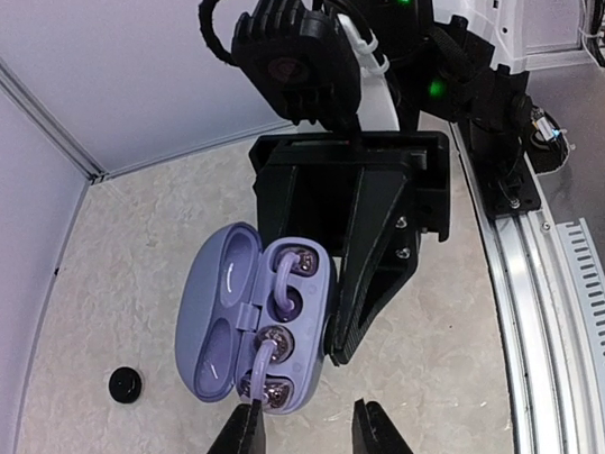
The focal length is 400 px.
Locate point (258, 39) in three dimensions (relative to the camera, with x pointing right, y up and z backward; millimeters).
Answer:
(-14, 61, -119)

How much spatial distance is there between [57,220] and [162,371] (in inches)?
17.70

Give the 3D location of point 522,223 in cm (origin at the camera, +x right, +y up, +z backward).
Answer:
(25.1, 0.4, -40.7)

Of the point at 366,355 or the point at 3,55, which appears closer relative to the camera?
the point at 366,355

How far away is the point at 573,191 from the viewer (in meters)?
0.40

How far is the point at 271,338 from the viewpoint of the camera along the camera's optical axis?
0.415 ft

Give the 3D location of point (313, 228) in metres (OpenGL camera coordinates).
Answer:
(0.005, -0.001, -0.187)

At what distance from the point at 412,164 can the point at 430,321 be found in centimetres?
26.8

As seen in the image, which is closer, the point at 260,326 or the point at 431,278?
the point at 260,326

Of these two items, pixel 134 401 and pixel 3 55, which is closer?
pixel 134 401

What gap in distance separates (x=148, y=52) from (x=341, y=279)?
60.1 cm

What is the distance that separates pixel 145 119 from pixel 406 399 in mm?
656

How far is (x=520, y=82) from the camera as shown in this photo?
1.131 ft

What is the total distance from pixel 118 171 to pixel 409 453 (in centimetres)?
82.3

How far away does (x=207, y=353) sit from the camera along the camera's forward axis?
11.9cm

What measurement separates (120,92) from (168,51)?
140mm

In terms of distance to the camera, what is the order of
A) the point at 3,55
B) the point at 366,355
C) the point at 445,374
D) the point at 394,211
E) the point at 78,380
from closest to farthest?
the point at 394,211 → the point at 445,374 → the point at 366,355 → the point at 78,380 → the point at 3,55

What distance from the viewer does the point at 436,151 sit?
17.1 centimetres

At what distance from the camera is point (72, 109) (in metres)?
0.68

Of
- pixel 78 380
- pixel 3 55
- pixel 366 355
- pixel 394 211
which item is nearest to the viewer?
pixel 394 211

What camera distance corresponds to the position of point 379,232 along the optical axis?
15.0 centimetres

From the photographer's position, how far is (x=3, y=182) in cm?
58.5

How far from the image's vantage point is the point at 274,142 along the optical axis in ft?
0.67
